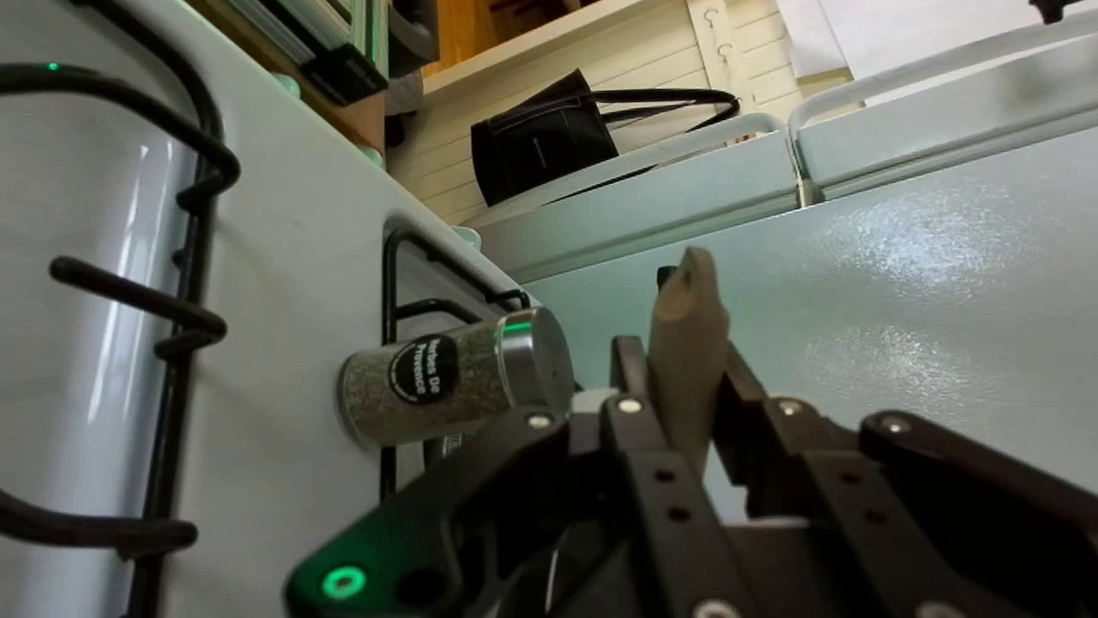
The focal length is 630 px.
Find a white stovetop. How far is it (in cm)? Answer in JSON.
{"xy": [280, 479], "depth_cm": 22.2}
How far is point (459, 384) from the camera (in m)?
0.240
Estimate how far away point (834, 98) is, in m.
0.621
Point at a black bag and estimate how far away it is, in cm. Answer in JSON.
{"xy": [539, 140], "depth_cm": 153.4}
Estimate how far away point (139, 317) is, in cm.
20.1
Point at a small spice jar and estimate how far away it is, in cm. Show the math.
Location: (429, 384)
Opposite edges: (339, 405), (568, 354)
Size in the image = sqrt((568 - 339)^2 + (405 - 354)^2) = 235 px
True size ≈ 9.5 cm
Depth = focal length * true size / size in the image = 630 * 9.5 / 235 = 25.5 cm
